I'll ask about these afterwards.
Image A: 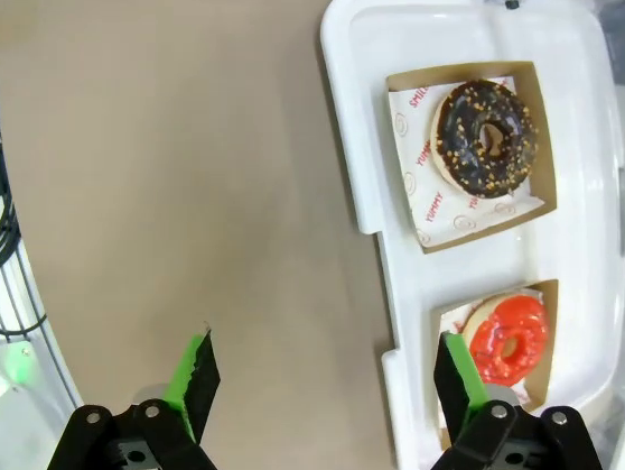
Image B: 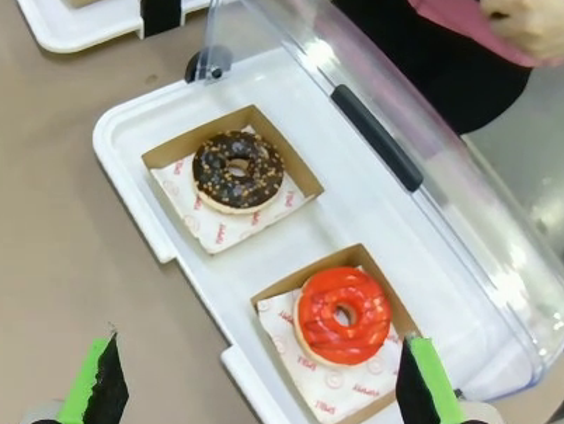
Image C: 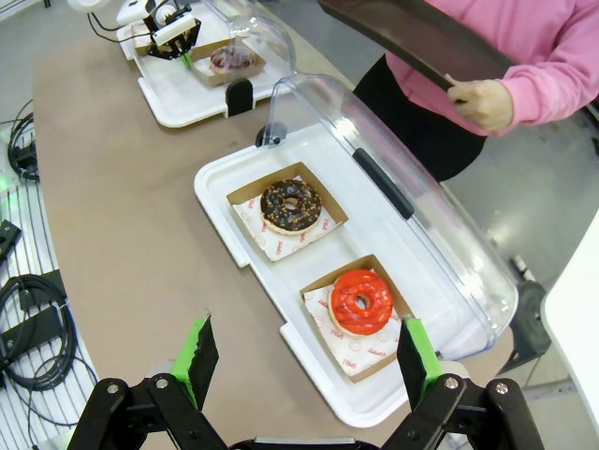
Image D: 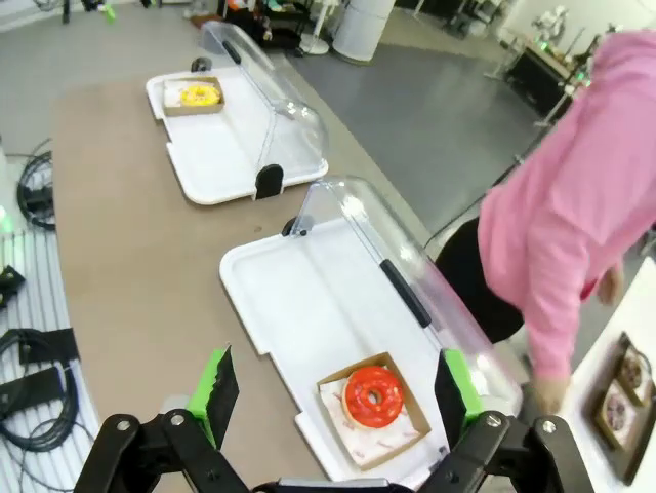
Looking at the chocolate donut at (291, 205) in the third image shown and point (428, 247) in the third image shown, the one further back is the chocolate donut at (291, 205) in the third image shown.
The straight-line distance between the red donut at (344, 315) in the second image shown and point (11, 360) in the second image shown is 31.1 centimeters.
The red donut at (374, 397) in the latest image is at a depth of 51.6 centimeters.
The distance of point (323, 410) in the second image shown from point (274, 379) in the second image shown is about 5.3 centimeters.
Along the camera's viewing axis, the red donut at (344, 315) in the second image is 46.5 centimeters out.
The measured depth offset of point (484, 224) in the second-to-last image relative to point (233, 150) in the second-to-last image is 120.3 centimeters.
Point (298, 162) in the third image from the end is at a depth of 52.6 centimeters.
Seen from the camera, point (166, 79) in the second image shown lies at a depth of 58.0 centimeters.
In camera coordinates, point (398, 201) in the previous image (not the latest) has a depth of 34.0 centimeters.
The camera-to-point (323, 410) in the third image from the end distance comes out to 43.2 centimeters.
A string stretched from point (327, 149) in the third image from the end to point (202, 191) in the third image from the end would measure 16.4 centimeters.
